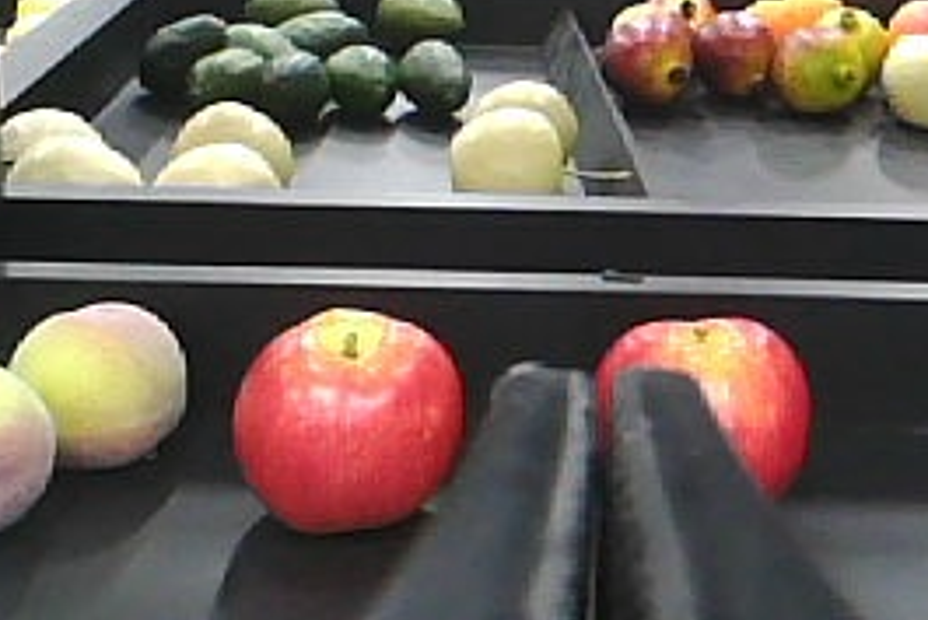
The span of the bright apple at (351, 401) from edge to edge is 97 mm.
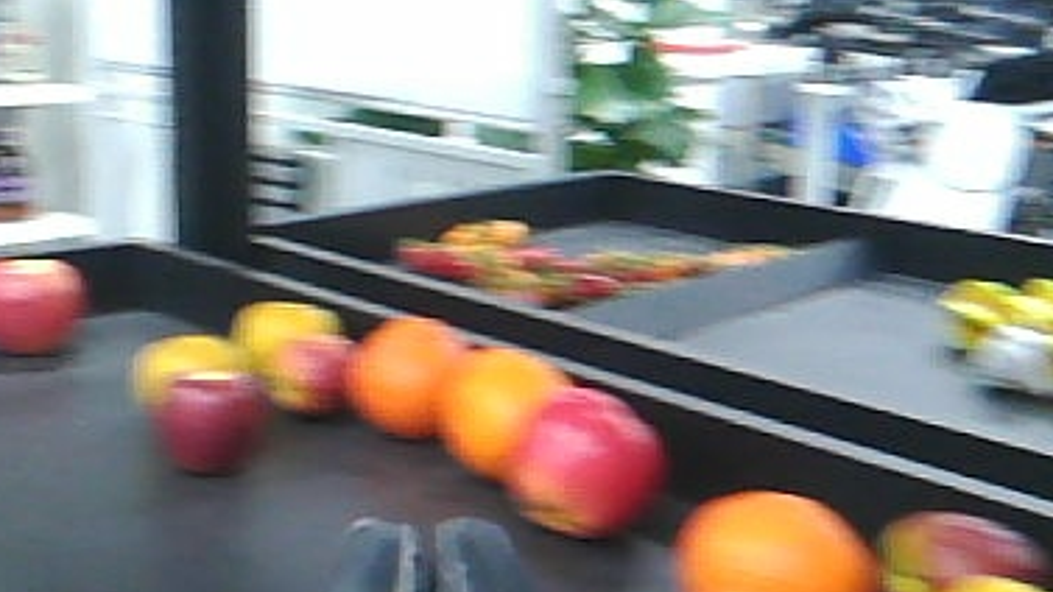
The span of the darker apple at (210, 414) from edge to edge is 74 mm.
